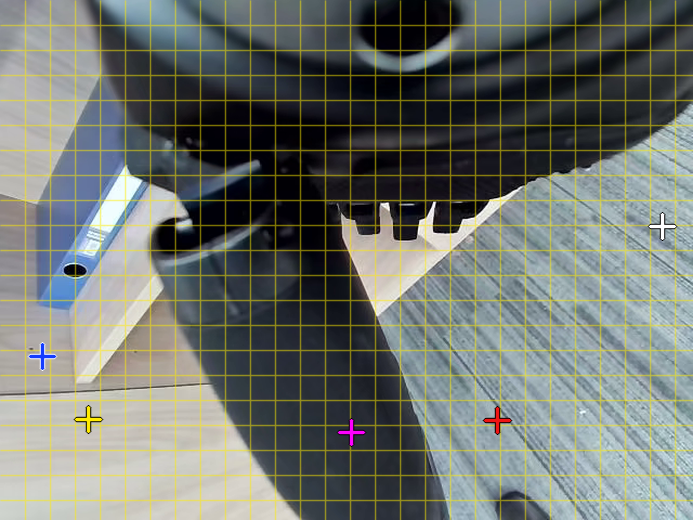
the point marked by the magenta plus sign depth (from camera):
6 cm.
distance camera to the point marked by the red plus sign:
55 cm.
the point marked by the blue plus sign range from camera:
41 cm.
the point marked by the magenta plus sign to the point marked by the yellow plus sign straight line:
50 cm.
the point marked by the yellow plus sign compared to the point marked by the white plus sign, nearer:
The point marked by the yellow plus sign.
